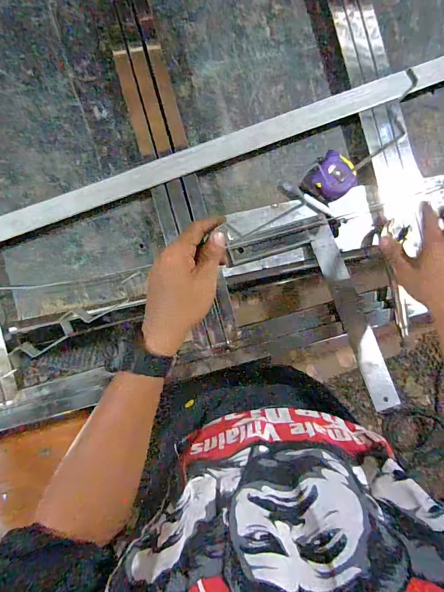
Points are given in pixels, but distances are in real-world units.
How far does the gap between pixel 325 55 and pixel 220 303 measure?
49.8 centimetres

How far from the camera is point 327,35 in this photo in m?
0.647

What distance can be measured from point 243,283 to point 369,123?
0.363 m

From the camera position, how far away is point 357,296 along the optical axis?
23.83 inches

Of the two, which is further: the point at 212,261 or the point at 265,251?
the point at 265,251

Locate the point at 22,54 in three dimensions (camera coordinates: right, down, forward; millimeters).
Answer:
(-365, -442, 643)

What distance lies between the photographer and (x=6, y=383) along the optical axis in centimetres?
60.8

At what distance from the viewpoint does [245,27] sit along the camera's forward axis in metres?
0.651

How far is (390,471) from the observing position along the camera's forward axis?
328 mm

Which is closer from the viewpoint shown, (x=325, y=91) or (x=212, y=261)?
(x=212, y=261)

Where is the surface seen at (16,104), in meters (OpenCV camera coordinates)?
(-0.376, -0.350, 0.643)

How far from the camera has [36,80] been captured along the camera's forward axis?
2.122 feet

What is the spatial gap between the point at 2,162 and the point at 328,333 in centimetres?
65.4

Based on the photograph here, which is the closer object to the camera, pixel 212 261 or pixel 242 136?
pixel 212 261

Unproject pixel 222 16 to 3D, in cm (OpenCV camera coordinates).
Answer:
(0.0, -51.7, 65.0)

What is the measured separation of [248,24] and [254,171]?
0.274 metres

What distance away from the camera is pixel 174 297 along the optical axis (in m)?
0.365

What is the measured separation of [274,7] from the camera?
652 mm

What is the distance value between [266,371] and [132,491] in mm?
302

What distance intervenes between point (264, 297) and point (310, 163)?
0.264 metres

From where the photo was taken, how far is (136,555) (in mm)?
290
